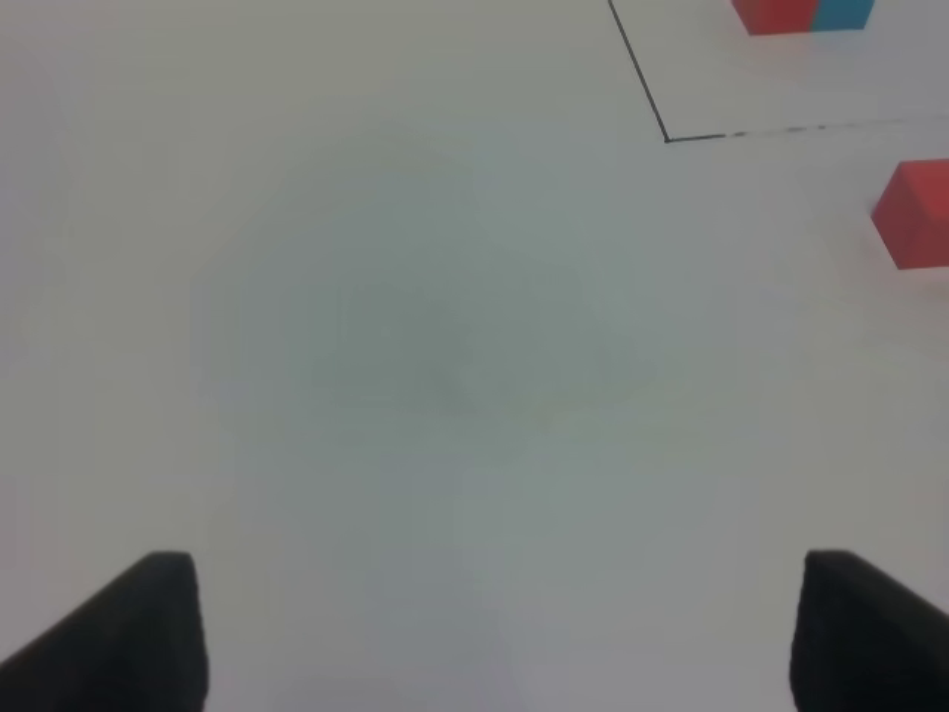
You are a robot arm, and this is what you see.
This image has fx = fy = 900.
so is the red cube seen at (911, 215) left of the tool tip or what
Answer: no
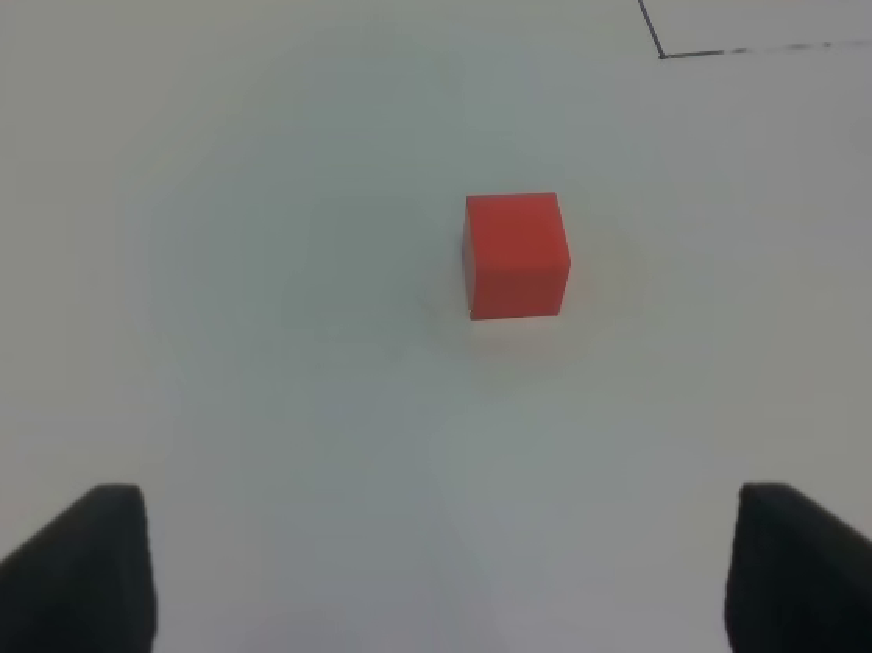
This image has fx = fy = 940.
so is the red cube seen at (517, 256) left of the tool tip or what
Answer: no
